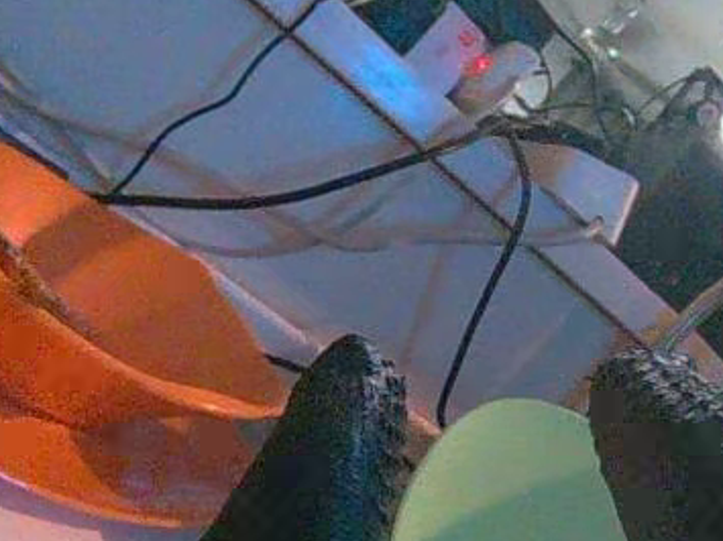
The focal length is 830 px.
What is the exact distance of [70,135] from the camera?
545 mm

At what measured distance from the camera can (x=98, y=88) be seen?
541 millimetres

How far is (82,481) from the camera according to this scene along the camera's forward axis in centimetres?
31.1

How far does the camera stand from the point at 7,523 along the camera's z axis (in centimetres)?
26.8

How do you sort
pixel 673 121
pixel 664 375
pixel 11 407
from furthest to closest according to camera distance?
pixel 673 121, pixel 11 407, pixel 664 375

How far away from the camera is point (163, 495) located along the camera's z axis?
34.0cm

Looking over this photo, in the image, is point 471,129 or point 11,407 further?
point 471,129

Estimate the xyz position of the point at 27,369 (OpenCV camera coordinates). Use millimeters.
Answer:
(-124, 38, 314)

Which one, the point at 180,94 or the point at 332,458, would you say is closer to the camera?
the point at 332,458

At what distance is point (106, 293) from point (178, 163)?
0.528 feet

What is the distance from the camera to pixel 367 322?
61.9 cm

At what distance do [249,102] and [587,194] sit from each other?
236mm

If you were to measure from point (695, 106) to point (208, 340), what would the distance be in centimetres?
57.5

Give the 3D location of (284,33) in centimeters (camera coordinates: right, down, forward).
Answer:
(-4.9, -14.8, 53.9)

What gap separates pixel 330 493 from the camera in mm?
69

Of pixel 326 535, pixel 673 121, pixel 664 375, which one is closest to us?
pixel 326 535

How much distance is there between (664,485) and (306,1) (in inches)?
19.41

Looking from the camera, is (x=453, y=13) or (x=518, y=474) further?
(x=453, y=13)

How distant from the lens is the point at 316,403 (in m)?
0.082

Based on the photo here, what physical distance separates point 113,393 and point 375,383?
0.825 feet

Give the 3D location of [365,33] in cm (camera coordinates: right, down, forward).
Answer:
(0.3, -15.0, 54.1)

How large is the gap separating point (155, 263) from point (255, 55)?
0.172 metres

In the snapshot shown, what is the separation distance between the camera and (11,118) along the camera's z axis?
537 mm
